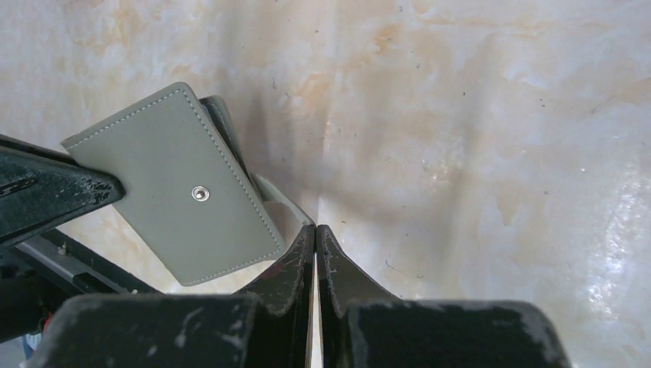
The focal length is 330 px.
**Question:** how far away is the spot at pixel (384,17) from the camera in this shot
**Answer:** 16.9 cm

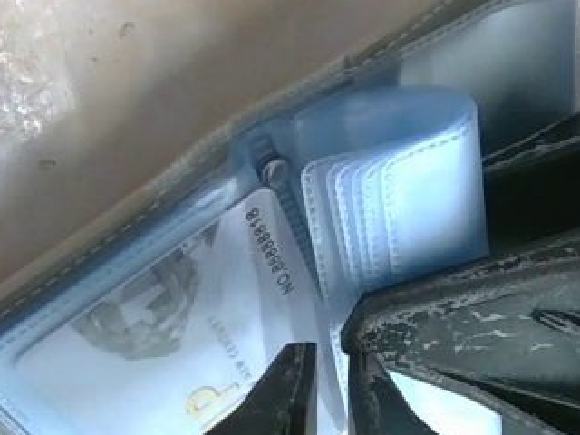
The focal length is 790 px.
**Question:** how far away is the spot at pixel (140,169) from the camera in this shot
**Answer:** 15.9 cm

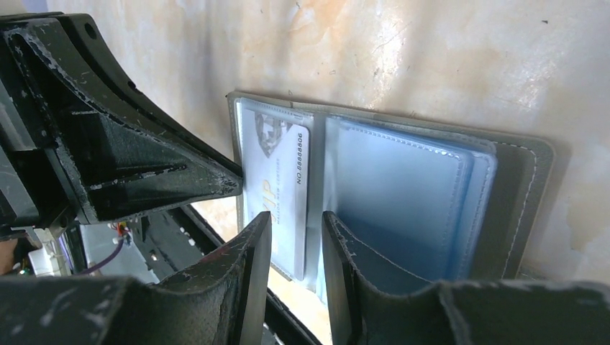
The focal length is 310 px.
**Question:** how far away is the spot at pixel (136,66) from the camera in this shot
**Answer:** 28.4 cm

